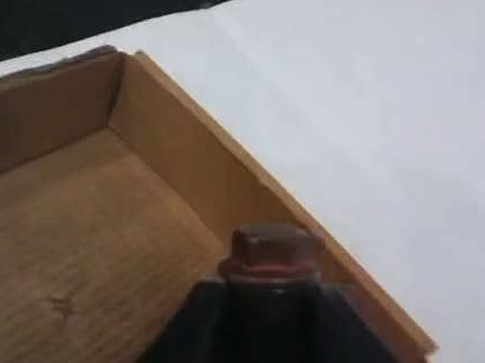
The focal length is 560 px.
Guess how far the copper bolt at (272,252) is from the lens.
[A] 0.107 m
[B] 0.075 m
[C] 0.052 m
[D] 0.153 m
A

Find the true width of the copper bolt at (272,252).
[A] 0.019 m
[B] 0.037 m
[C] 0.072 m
A

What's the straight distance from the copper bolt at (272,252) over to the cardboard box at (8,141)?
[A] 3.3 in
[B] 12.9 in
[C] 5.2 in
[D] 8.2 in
C

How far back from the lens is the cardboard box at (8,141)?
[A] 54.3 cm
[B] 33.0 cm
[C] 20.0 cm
C

